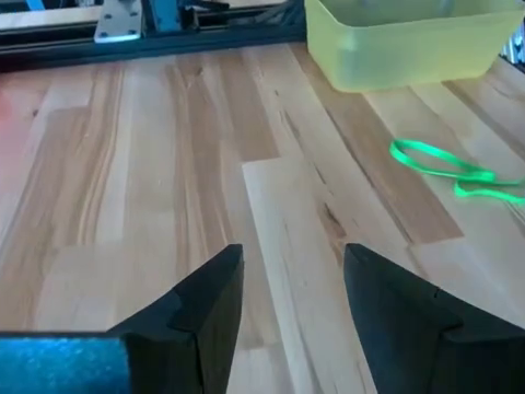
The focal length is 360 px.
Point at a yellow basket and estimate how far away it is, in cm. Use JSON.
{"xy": [384, 43], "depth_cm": 31.3}
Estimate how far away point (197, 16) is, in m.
0.425
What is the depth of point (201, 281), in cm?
7.7
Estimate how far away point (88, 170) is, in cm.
27.7
